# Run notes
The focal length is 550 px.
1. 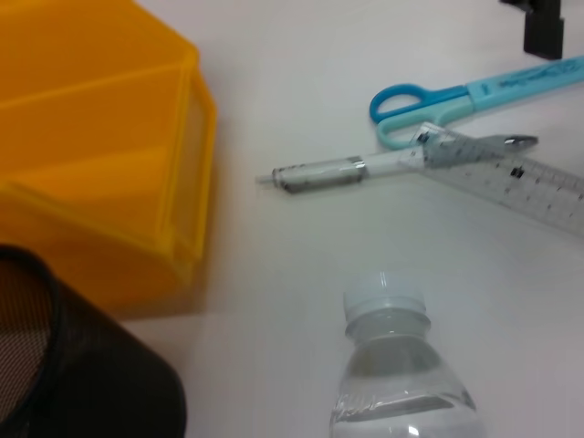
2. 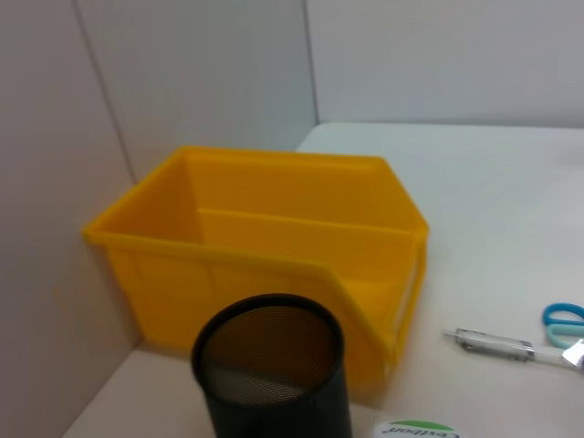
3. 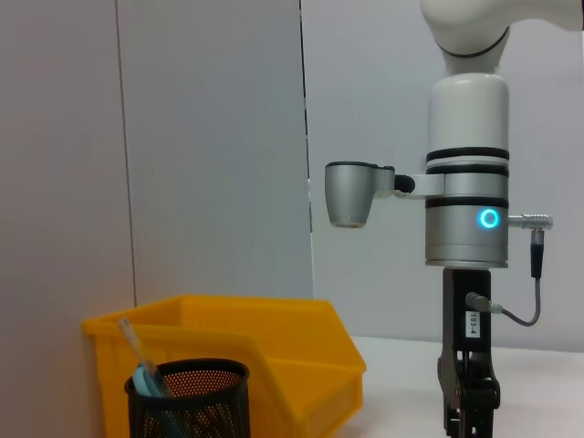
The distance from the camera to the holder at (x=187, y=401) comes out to 33.7 centimeters.
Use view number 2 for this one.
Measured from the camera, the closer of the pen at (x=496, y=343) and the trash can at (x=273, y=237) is the pen.
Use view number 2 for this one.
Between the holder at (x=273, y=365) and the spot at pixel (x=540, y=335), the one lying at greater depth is the spot at pixel (x=540, y=335).
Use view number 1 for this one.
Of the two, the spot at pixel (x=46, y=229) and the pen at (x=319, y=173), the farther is the pen at (x=319, y=173).
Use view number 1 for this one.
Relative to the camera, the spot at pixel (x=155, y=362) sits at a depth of 25.1 centimeters.
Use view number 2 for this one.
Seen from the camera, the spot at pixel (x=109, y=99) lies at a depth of 40.6 centimeters.
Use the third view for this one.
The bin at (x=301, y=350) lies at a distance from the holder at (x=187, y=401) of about 21.8 centimeters.
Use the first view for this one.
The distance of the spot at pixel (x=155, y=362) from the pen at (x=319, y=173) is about 13.2 centimeters.
